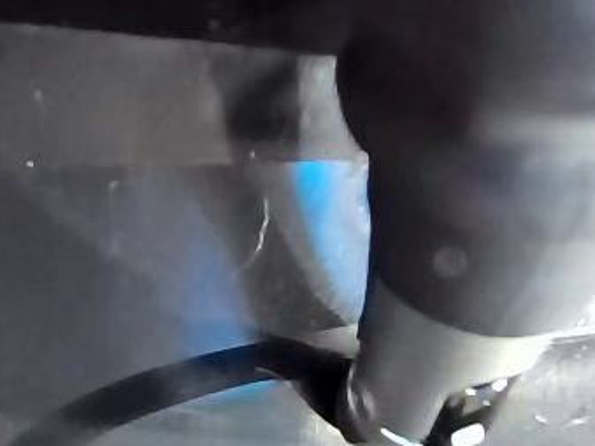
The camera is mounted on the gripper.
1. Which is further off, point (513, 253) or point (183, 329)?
Point (183, 329).
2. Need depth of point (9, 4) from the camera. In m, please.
Around 0.087 meters.
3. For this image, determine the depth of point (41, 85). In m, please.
0.090 meters or so.
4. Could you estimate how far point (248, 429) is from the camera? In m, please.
Around 0.102 meters.
